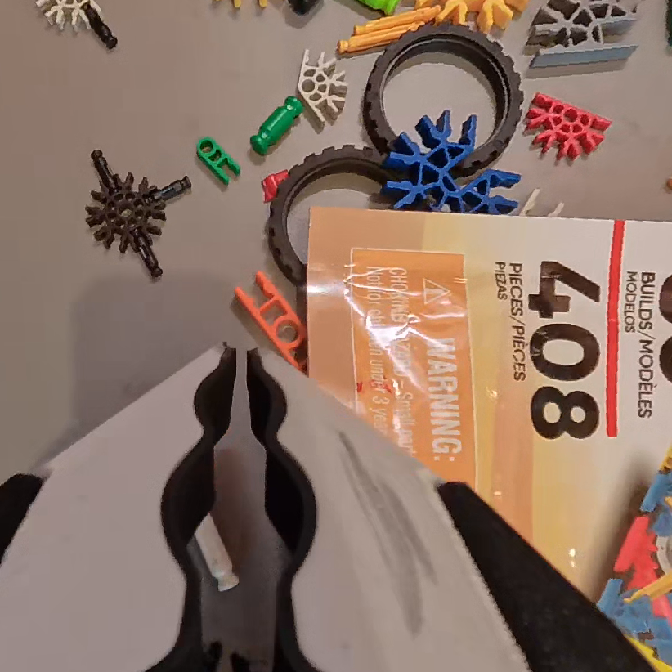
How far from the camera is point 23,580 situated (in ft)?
0.23

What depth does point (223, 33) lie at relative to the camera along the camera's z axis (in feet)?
0.69

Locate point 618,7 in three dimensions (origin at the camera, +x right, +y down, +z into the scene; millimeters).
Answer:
(77, -91, 218)

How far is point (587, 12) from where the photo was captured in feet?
0.71

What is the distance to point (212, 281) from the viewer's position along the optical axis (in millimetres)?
192

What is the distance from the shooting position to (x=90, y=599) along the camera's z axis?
0.07 meters

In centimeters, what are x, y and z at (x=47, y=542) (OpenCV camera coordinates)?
(-3.8, 2.7, 7.7)

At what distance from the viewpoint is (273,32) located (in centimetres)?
21.2

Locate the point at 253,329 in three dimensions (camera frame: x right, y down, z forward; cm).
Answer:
(-2.6, -0.1, 19.0)

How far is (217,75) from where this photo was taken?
0.680 ft

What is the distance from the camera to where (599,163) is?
0.21m

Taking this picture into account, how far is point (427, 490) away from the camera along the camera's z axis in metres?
0.10
